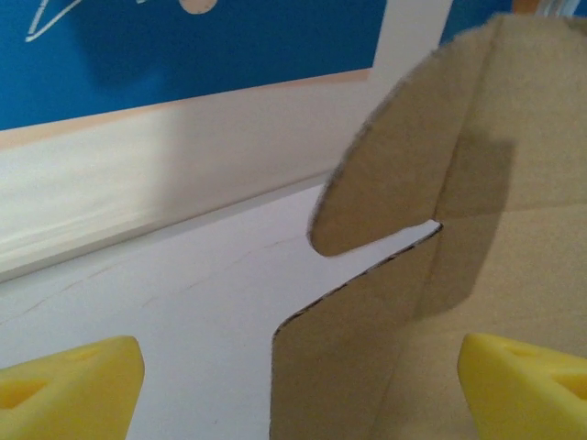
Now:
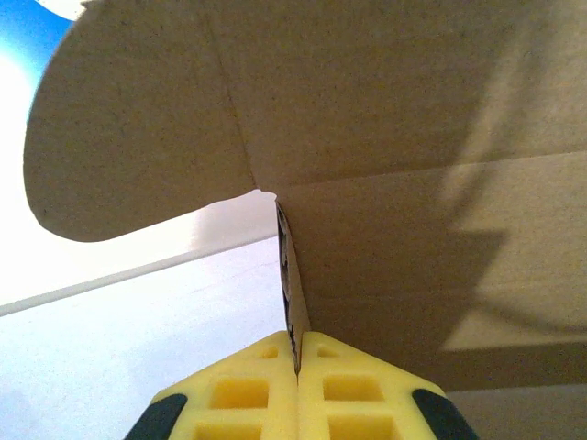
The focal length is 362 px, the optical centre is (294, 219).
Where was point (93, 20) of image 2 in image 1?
moved
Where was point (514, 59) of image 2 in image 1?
out of view
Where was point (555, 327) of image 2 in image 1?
out of view
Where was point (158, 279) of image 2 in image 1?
[137, 264]
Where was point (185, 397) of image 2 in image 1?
on the gripper
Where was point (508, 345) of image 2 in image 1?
out of view
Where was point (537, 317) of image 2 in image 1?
out of view
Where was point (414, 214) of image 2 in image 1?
out of view
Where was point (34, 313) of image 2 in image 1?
out of view
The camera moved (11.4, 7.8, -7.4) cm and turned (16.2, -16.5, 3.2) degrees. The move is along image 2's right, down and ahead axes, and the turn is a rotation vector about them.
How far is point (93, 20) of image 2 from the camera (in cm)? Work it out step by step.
Same point in image 1: it moved, so can't triangulate
Depth by eye ≈ 4.8 cm
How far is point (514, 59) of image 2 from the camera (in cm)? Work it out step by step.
Same point in image 1: out of view, so can't triangulate
Depth by eye ≈ 6.2 cm
